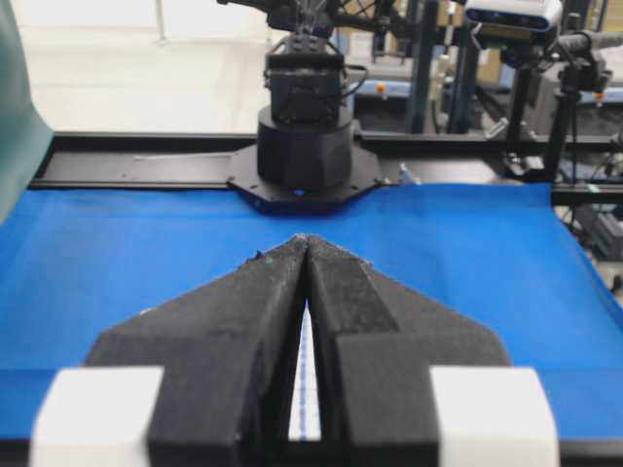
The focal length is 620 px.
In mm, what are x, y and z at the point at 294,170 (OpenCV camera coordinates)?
(-8, -73, 768)

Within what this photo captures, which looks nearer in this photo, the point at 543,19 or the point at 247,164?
the point at 543,19

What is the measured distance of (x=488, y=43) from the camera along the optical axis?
77.0 centimetres

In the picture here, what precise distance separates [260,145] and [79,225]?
0.241 metres

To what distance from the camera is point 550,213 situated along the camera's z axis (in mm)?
770

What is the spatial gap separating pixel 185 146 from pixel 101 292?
0.840 meters

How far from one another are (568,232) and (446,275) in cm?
65.6

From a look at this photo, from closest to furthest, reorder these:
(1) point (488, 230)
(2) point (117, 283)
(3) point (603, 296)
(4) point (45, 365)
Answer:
(4) point (45, 365) < (2) point (117, 283) < (3) point (603, 296) < (1) point (488, 230)

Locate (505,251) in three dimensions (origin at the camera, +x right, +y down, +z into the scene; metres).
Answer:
(0.231, 0.024, 0.697)

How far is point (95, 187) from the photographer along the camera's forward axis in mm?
817

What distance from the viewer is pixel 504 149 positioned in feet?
3.106

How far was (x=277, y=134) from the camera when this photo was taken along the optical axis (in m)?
0.752

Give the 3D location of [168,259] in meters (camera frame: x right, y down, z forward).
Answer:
(-0.031, 0.007, 0.145)

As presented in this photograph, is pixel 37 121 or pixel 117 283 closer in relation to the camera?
pixel 117 283

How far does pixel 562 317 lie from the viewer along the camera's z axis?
0.101m

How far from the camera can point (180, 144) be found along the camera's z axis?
36.68 inches

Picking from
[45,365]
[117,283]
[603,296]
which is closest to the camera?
[45,365]

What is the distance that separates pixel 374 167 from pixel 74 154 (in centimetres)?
44.2

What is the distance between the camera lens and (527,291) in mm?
115

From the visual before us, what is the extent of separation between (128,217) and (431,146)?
467 millimetres

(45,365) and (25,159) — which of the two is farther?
(25,159)

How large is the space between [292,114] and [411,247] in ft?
0.717

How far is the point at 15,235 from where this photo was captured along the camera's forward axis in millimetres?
712
